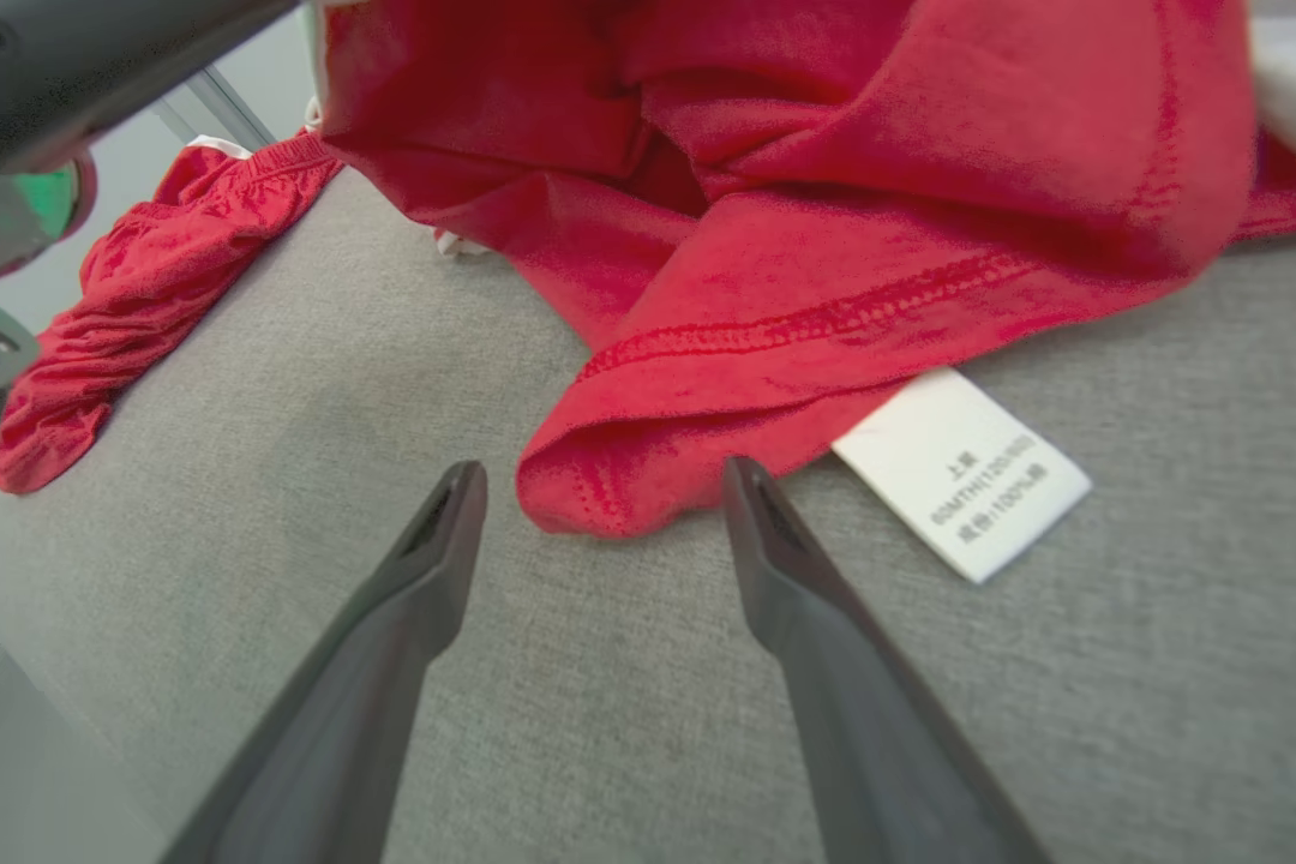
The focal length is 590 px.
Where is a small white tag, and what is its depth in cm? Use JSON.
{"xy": [979, 484], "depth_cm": 10.2}
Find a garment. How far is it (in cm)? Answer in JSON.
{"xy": [808, 193], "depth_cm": 12.1}
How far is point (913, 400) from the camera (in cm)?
11.1
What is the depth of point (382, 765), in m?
0.065
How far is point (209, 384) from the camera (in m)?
0.273
